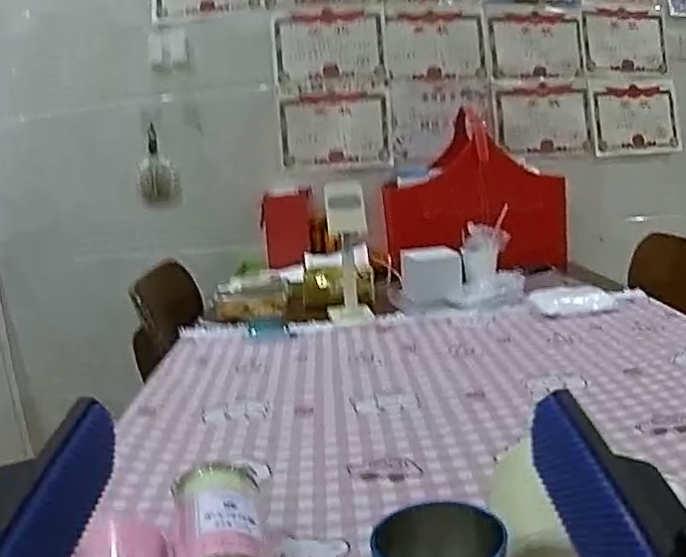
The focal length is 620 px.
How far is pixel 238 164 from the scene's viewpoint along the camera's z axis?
4.968ft

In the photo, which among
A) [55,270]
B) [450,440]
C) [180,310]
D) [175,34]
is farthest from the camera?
[55,270]

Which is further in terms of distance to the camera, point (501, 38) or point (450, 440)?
point (501, 38)

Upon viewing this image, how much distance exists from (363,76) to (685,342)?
101.4 cm

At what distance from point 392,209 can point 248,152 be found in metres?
0.41

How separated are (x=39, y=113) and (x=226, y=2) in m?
0.58

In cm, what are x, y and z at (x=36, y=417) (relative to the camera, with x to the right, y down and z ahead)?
(-89.8, 42.5, 162.7)

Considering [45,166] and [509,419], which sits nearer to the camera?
[509,419]

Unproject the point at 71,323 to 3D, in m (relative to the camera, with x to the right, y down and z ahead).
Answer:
(-0.746, 0.132, 1.579)

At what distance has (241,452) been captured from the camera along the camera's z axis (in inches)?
24.16

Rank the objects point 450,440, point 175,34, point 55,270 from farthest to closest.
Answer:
point 55,270, point 175,34, point 450,440

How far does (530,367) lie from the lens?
793 mm

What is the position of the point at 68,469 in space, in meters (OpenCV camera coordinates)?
(-0.048, 0.034, 0.097)

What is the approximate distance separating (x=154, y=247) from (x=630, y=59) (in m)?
1.39

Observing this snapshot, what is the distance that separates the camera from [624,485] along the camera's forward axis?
3.45 inches

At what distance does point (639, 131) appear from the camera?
1.53 metres

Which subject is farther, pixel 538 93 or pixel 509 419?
pixel 538 93

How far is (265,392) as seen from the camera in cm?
77.8

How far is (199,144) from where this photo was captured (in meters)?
1.50

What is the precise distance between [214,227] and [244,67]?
0.41 metres

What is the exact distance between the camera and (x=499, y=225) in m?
1.33

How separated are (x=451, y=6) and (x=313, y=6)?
1.159 ft

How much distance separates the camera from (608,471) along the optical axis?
3.59 inches
